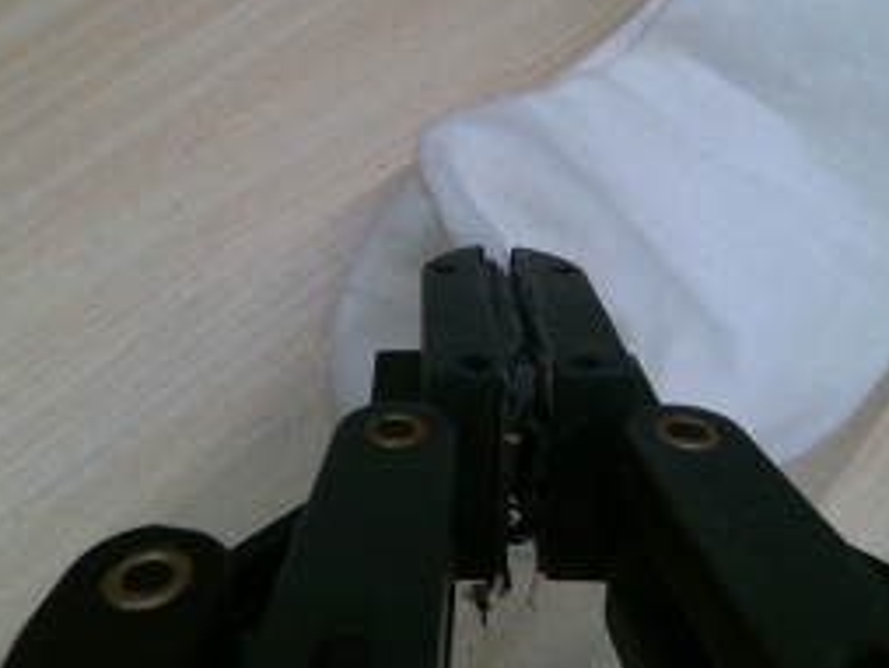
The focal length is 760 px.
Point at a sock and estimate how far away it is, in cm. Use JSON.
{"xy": [764, 162], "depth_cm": 15.3}
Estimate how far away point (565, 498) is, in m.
0.079
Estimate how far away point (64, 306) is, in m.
0.137
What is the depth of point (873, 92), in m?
0.153
